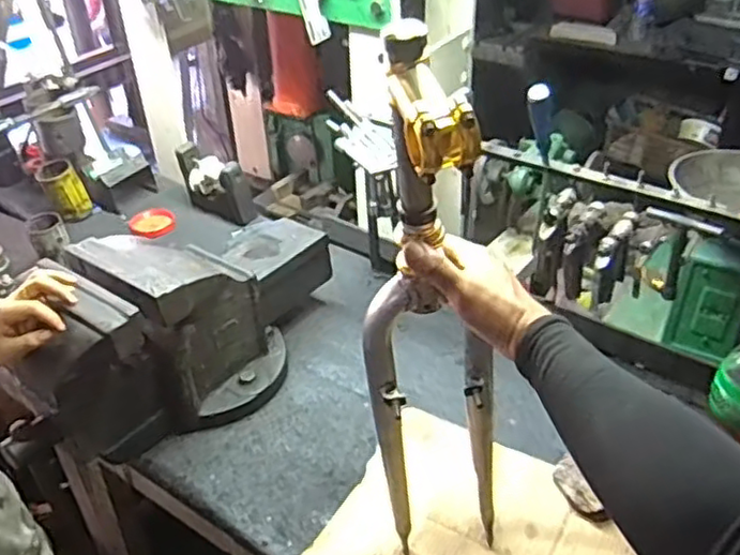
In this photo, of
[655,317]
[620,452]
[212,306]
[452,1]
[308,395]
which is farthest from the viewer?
[452,1]

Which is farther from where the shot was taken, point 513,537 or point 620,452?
point 513,537

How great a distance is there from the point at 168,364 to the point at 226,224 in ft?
1.901

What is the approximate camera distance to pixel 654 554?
475 mm

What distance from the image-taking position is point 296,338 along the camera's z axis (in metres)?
1.218

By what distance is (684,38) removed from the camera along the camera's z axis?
260.9 centimetres

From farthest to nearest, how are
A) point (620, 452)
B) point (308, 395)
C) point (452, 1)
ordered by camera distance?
point (452, 1) > point (308, 395) > point (620, 452)

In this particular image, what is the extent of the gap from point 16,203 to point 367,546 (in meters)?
1.279

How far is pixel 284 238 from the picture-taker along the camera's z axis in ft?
3.886

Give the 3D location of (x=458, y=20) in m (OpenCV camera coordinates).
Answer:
(0.186, -0.536, 1.492)

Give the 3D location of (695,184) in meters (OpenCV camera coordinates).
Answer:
(0.540, -0.153, 1.174)

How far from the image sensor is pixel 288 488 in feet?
3.181

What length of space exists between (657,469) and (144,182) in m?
1.364

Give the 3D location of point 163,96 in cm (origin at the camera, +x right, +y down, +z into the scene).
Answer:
(-51.6, -45.0, 177.7)

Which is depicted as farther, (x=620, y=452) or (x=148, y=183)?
(x=148, y=183)

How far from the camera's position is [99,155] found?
1.636m

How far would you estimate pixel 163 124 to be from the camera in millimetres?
1789

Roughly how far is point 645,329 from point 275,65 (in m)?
0.989

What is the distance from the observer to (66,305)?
840 millimetres

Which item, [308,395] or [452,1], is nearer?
[308,395]

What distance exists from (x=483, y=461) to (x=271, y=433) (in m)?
0.354

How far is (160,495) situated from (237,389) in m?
0.189

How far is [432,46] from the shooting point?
5.010ft
